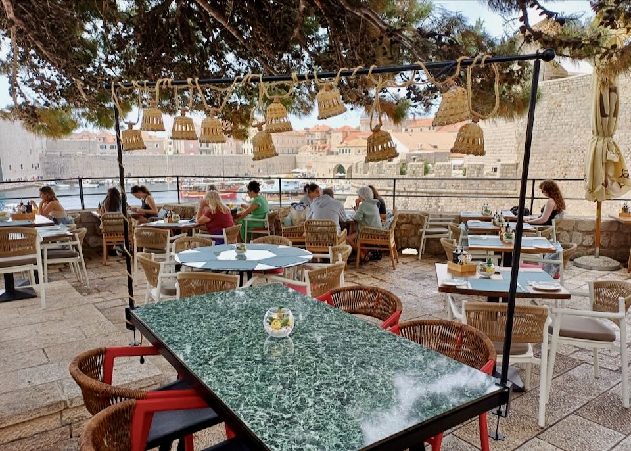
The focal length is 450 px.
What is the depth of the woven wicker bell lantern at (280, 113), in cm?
232.8
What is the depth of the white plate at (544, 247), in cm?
385.2
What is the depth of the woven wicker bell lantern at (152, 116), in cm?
252.0
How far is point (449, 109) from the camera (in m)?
1.830
